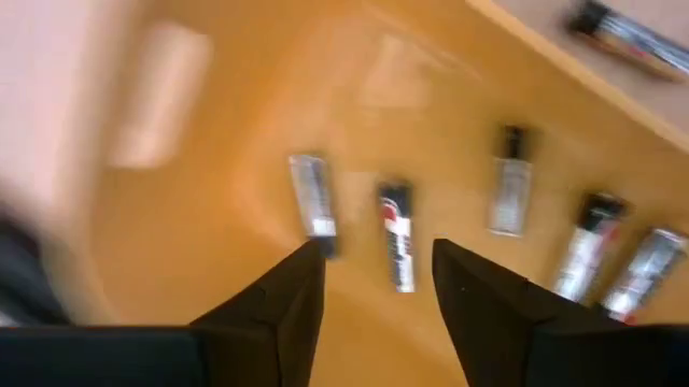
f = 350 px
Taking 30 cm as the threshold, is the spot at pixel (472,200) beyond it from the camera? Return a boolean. false
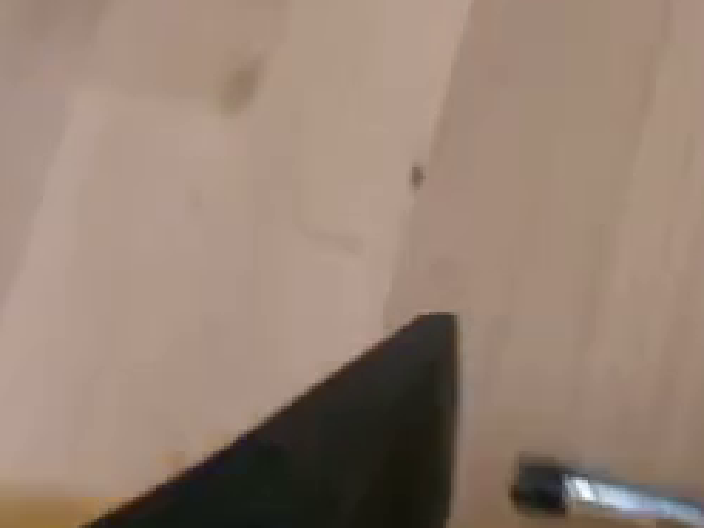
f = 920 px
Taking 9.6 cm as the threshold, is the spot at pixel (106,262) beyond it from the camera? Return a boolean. true
